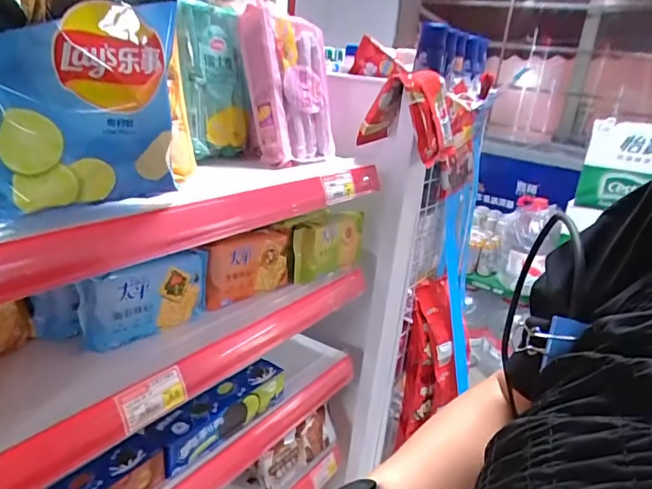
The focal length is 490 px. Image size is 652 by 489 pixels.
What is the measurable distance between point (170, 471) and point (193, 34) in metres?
0.53

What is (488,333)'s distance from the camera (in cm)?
219.0

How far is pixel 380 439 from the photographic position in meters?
0.99

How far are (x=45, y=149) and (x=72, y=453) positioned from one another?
0.27m

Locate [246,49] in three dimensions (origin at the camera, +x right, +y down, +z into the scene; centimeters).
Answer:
(-10.4, -25.4, 64.5)

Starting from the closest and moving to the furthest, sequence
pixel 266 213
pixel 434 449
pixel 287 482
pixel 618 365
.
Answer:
pixel 618 365 < pixel 434 449 < pixel 266 213 < pixel 287 482

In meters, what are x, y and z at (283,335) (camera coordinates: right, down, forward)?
(-0.057, 0.124, 0.668)

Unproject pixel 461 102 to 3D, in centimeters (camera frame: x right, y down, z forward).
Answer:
(22.8, -23.9, 82.9)

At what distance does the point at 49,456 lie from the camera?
0.43 metres

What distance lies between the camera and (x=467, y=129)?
0.86 metres

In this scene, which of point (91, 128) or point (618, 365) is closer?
point (618, 365)

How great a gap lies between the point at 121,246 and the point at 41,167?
94 mm

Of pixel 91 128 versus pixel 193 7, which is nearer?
pixel 91 128

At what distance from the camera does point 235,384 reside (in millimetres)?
688

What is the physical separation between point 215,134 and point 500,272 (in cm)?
174.8

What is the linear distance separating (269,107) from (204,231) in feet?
0.81

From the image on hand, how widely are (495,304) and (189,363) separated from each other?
1.85 metres

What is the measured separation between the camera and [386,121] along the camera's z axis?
771mm

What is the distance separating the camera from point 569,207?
1.79m

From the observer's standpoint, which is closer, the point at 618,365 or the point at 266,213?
the point at 618,365

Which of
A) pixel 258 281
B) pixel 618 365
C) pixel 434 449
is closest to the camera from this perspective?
pixel 618 365

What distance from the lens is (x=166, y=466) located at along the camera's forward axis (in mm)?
581

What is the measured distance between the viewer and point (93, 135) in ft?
1.19
